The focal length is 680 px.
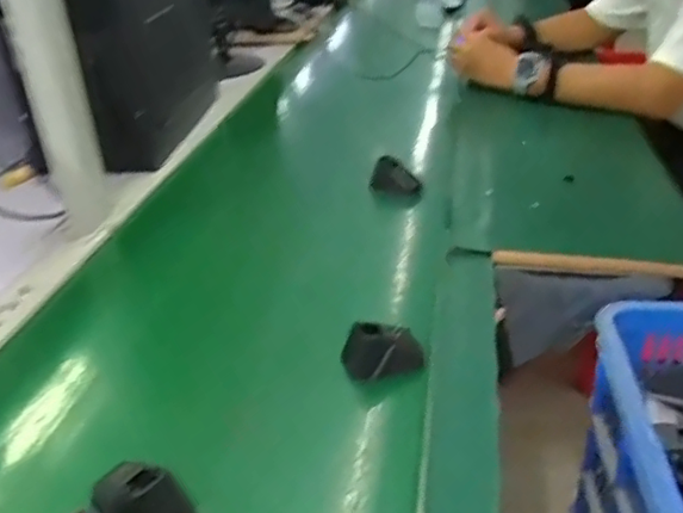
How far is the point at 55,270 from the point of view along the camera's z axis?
0.756 metres

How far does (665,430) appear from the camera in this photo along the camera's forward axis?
2.025 feet

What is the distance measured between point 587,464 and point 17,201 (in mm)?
804

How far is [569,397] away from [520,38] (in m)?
0.743

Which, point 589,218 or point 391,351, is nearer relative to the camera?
point 391,351

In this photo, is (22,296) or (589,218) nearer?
(22,296)

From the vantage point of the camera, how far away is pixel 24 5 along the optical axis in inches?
28.26

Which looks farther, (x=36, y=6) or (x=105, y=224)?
(x=105, y=224)

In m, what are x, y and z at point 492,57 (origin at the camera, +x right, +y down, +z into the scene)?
(0.323, -0.422, 1.440)

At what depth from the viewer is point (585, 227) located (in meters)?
1.229

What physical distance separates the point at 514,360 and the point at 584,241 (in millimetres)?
524

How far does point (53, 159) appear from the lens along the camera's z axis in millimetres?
790

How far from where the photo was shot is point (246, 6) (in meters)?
1.585

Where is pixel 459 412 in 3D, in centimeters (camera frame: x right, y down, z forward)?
(9.4, 12.3, 53.7)

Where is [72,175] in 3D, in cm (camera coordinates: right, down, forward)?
(-30.9, -9.2, 79.5)

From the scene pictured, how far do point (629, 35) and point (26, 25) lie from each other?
1.353 m

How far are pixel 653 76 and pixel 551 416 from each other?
0.670 meters

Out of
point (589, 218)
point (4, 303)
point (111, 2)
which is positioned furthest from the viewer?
point (589, 218)

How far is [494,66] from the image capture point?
56.50 inches

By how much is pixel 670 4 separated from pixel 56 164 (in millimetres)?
1226

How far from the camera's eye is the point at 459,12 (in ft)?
6.460

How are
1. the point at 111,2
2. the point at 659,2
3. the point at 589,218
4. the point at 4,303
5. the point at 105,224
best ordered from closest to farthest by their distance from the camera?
the point at 4,303, the point at 105,224, the point at 111,2, the point at 589,218, the point at 659,2

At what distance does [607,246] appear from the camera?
1.223m
